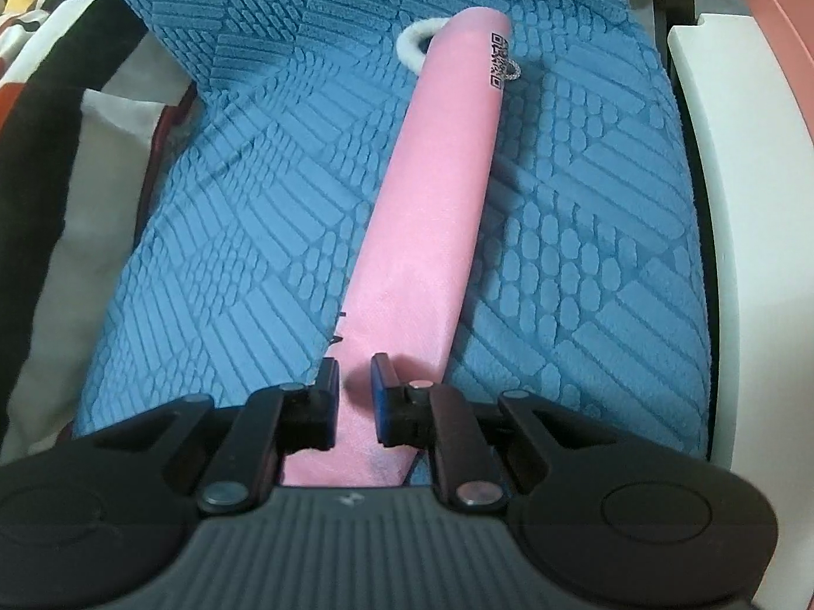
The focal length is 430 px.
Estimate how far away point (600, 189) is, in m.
0.15
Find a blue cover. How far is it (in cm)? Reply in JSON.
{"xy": [283, 7], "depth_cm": 26.5}
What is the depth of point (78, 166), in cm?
27.7
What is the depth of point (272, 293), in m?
0.22
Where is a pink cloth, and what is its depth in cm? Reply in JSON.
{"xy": [403, 297], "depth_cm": 14.7}
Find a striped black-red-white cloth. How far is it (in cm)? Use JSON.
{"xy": [14, 173], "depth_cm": 23.7}
